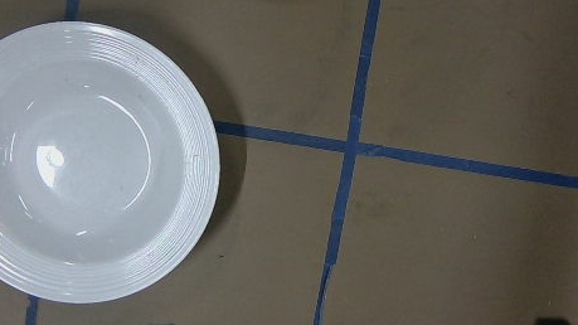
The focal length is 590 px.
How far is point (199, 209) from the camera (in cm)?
47.0
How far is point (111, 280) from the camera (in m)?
0.48
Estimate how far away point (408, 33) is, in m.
0.48
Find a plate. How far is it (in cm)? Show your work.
Pixel: (77, 154)
Edge pixels: (76, 22), (76, 301)
Size in the image = 301 - 22 = 279 px
Actual size ≈ 22.3 cm
Distance = focal length * actual size / size in the image = 590 * 22.3 / 279 = 47.2 cm
